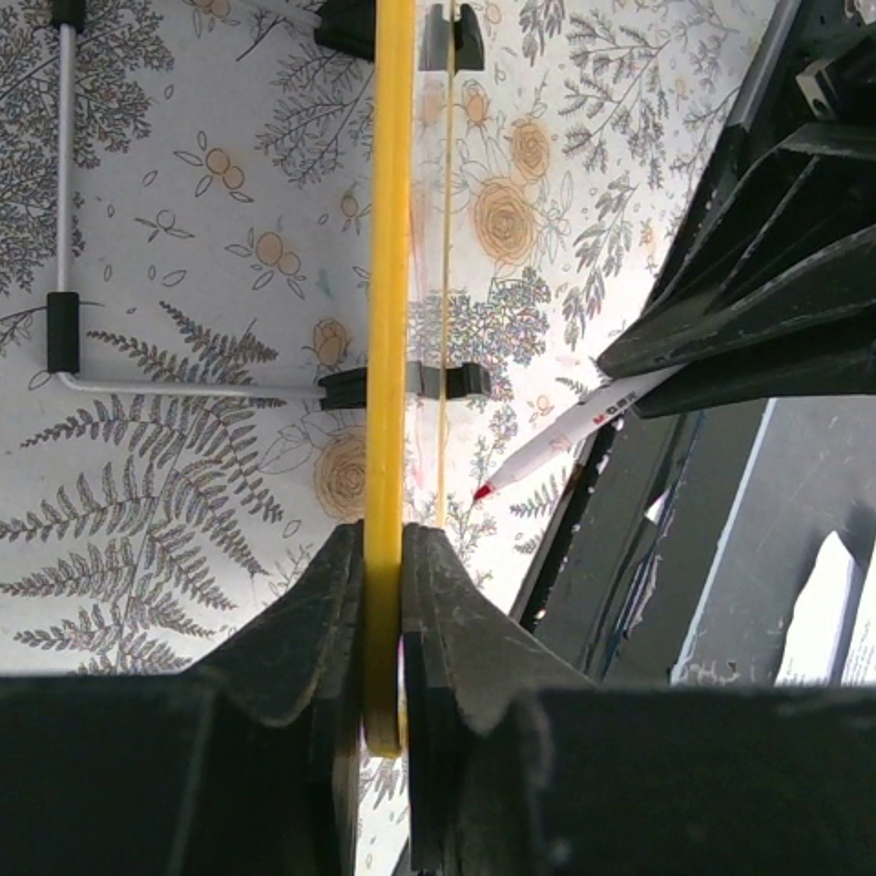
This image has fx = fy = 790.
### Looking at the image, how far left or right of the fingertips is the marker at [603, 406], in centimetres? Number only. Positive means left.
-6.2

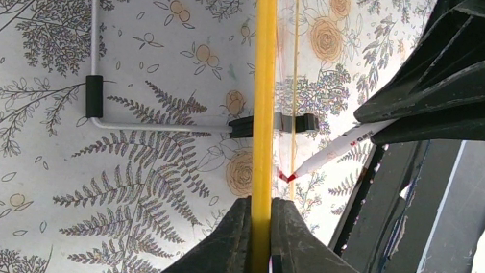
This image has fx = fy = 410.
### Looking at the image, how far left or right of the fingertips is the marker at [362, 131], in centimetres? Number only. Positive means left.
-5.4

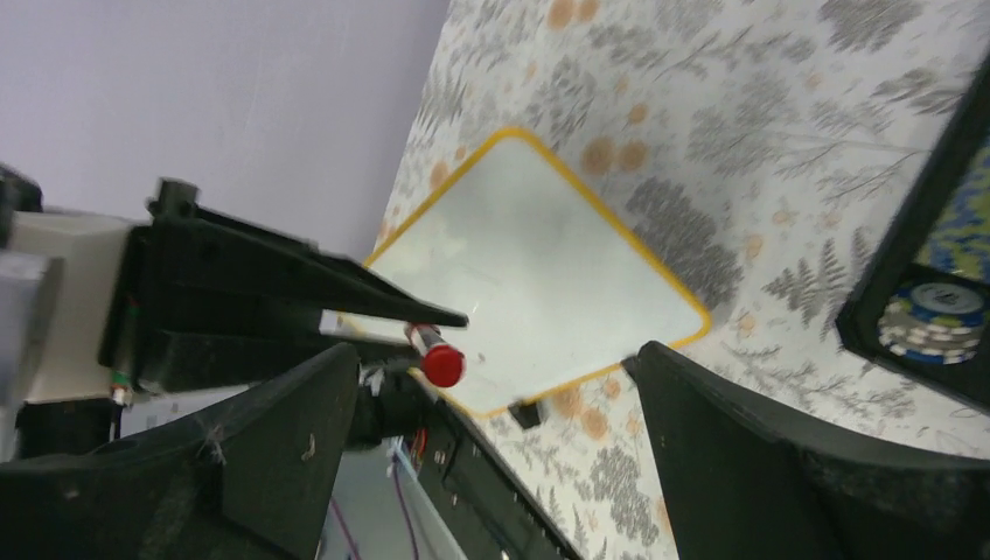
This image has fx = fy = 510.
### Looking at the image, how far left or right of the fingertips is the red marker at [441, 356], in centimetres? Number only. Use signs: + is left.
+2.5

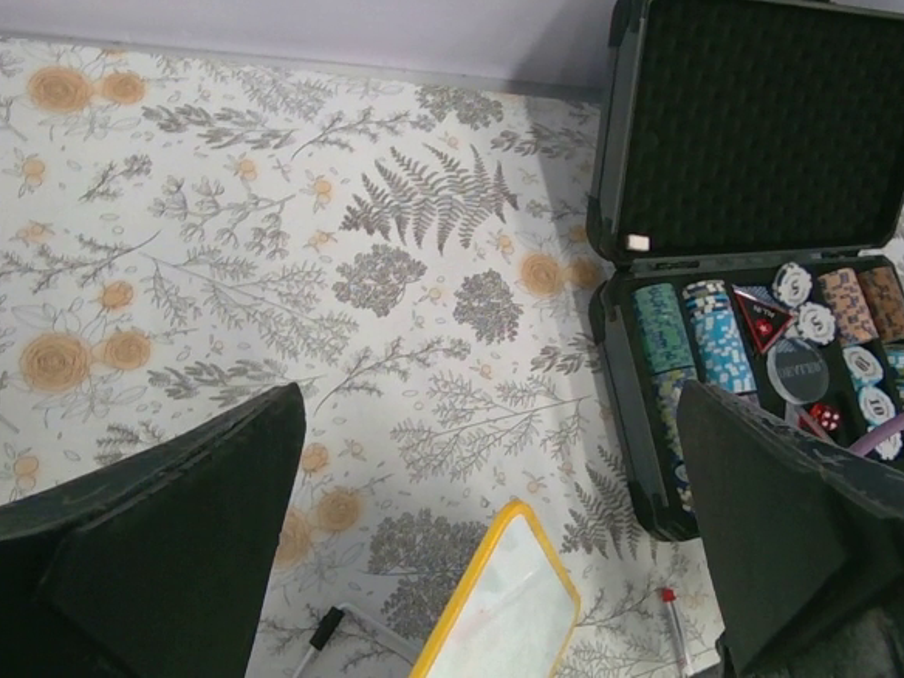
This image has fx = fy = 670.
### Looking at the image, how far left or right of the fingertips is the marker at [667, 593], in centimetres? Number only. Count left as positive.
-13.3

